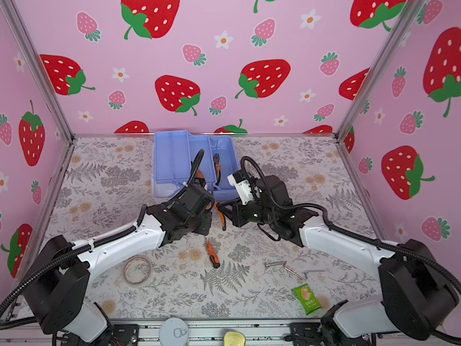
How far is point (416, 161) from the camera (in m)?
0.864
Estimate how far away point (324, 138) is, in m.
1.243
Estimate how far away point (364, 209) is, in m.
1.022
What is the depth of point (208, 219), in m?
0.758
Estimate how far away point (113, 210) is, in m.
1.011
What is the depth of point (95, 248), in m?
0.480
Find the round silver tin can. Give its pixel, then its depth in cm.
(174, 333), 71.3 cm
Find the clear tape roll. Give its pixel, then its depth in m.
(137, 270), 0.878 m
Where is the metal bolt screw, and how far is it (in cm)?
(276, 263), 89.0 cm
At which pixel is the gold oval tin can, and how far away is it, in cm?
(234, 345), 71.0 cm
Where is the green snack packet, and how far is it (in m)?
(309, 303), 0.806 m
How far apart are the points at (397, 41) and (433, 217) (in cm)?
55.5
